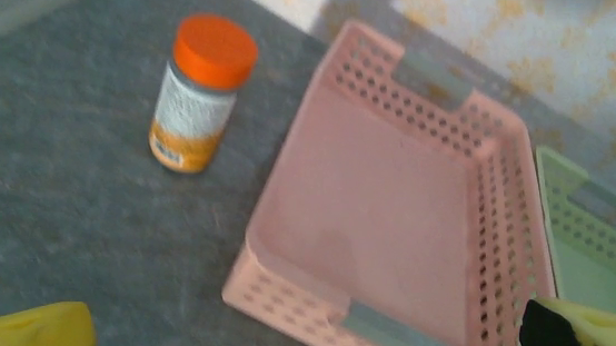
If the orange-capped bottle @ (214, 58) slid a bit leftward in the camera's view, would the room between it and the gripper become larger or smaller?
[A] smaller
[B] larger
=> B
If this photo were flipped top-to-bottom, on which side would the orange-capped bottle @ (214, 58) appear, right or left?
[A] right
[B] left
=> B
